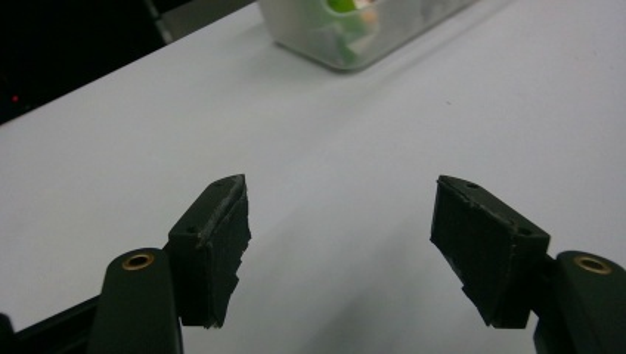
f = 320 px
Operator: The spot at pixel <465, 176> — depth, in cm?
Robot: 17.6
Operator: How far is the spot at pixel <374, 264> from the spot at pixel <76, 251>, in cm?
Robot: 17.6
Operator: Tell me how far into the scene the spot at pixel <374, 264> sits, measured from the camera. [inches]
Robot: 6.0
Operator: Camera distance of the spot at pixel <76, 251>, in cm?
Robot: 19.2
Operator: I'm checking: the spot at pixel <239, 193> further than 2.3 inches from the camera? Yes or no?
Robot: Yes
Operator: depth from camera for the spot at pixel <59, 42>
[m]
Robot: 1.214
